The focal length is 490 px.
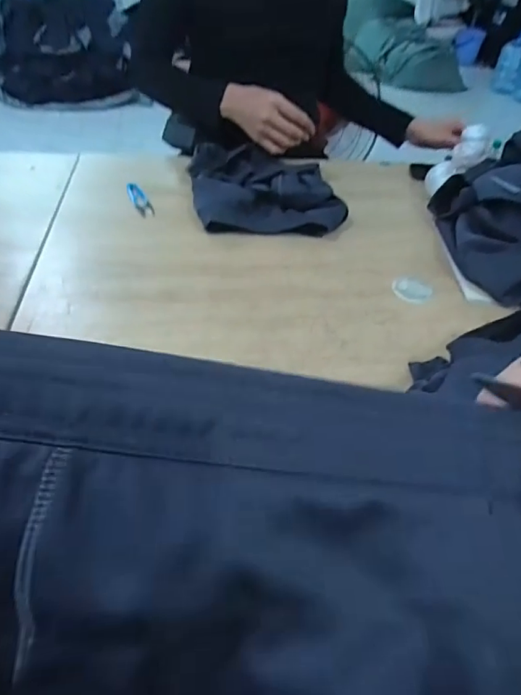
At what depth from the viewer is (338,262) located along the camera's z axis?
32.57 inches

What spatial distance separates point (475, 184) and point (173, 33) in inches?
25.01

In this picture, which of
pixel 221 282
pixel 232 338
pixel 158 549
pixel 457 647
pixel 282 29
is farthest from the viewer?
pixel 282 29

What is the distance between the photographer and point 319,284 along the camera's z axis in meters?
0.777

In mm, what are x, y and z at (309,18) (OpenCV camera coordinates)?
(95, -635, 943)

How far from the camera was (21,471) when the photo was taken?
0.151 metres

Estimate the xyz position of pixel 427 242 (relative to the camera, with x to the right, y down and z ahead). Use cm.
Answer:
(30.5, -19.1, 89.3)

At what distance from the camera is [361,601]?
16.9cm

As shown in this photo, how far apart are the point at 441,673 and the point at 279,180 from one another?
83.4cm

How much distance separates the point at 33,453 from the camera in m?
0.152

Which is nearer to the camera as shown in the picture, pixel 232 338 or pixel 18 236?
pixel 232 338

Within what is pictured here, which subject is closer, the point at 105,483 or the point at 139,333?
the point at 105,483

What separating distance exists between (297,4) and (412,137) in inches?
15.97

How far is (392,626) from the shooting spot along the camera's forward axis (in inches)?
6.71

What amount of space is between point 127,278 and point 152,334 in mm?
137

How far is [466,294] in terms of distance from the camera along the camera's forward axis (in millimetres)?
790

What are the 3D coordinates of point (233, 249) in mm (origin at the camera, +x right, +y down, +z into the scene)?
(-46, -165, 827)

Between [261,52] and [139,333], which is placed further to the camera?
[261,52]

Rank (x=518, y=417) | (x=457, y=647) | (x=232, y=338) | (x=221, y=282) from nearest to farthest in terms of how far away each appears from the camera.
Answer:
(x=457, y=647), (x=518, y=417), (x=232, y=338), (x=221, y=282)

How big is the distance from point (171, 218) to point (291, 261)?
247 millimetres

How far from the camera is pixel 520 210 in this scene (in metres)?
0.806

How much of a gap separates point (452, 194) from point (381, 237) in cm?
15.7

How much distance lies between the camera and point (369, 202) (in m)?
1.001
